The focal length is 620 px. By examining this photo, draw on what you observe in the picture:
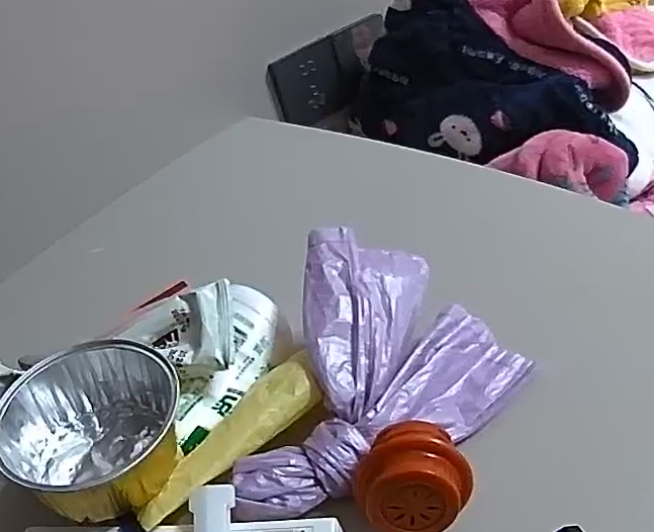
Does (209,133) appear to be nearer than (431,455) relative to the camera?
No

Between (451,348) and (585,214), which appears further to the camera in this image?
(585,214)

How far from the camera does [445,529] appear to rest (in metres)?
0.214

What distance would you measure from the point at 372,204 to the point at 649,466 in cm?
25.7

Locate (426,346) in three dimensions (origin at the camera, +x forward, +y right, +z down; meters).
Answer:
(0.281, 0.045, 0.036)

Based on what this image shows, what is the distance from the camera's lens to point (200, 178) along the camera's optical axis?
52.7 cm

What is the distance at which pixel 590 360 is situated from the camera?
279 mm

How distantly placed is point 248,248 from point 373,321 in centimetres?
16.7

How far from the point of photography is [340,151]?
0.505 m

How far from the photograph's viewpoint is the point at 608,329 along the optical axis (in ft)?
0.956

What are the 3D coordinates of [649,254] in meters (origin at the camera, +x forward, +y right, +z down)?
(0.327, 0.187, -0.013)

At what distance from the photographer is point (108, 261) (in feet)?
1.503

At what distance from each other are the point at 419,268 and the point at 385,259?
1.9 cm

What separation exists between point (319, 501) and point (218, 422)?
0.057m

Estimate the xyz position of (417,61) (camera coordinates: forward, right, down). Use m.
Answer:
(0.596, 0.092, -0.207)

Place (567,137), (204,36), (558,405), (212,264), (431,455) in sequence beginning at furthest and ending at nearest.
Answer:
(204,36) > (567,137) > (212,264) > (558,405) > (431,455)

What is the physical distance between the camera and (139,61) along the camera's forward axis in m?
0.521

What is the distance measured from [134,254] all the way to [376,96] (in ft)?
1.047

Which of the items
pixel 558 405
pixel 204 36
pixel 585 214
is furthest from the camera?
pixel 204 36

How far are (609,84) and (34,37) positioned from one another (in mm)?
504

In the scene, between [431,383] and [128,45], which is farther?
[128,45]

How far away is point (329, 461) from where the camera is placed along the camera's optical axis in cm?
24.2

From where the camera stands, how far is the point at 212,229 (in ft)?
1.486
